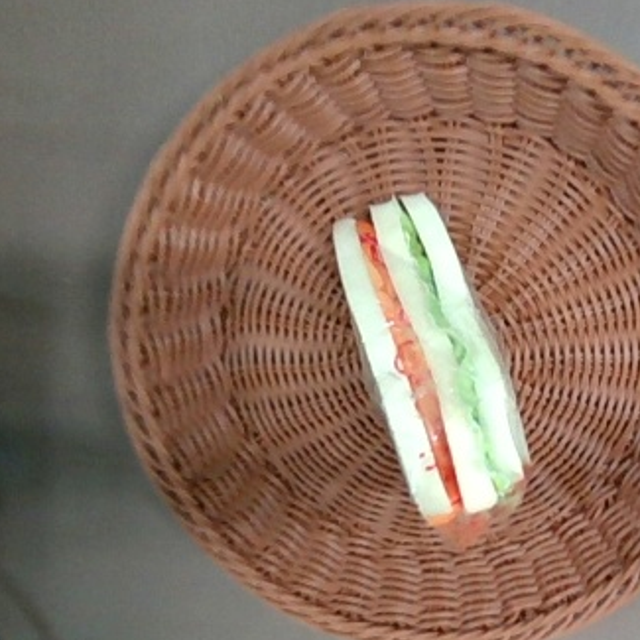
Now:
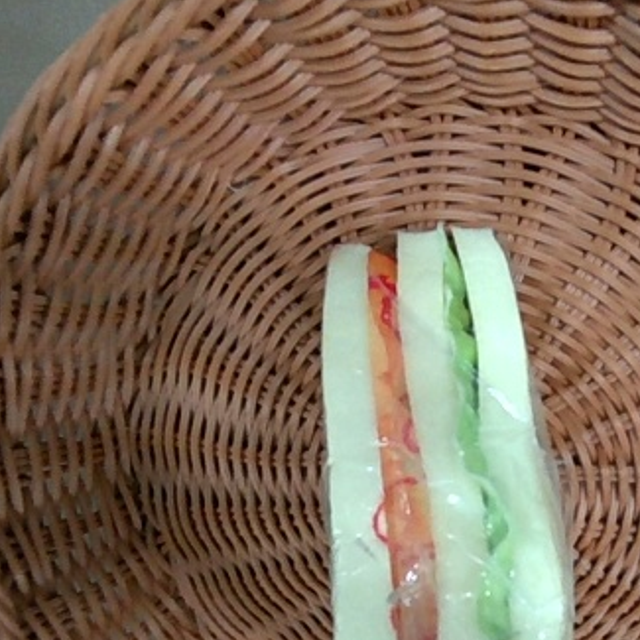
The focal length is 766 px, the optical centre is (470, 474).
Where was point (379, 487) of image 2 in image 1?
[393, 347]
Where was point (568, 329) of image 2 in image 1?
[482, 243]
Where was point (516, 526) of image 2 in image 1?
[470, 349]
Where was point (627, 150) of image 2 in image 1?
[494, 127]
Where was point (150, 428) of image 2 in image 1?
[239, 365]
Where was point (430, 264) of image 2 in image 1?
[392, 220]
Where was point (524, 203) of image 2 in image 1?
[440, 172]
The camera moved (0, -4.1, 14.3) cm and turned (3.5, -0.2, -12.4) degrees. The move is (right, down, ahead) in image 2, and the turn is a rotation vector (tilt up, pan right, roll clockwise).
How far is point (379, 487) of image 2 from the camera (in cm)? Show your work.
Match in image 1: (393, 347)
Lens distortion: small
Without the rotation = (393, 347) rotated by (-3.5, 0.2, 12.4) degrees = (420, 381)
Disparity in y = 381 − 487 = -106 px
Pixels from centre = 381 − 474 = -93 px
Depth = (focal length × move down − pixels from centre × move ahead) ÷ disparity = (766 × (-4.1) − (-93) × 14.3) ÷ (-106) = (-3140.6 − (-1329.9)) ÷ (-106) = -1810.7 ÷ (-106) = 17.1 cm
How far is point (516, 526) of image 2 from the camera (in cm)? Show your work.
Match in image 1: (470, 349)
Lens distortion: small
Without the rotation = (470, 349) rotated by (-3.5, 0.2, 12.4) degrees = (494, 399)
Disparity in y = 399 − 526 = -127 px
Pixels from centre = 399 − 474 = -75 px
Depth = (focal length × move down − pixels from centre × move ahead) ÷ disparity = (766 × (-4.1) − (-75) × 14.3) ÷ (-127) = (-3140.6 − (-1072.5)) ÷ (-127) = -2068.1 ÷ (-127) = 16.3 cm
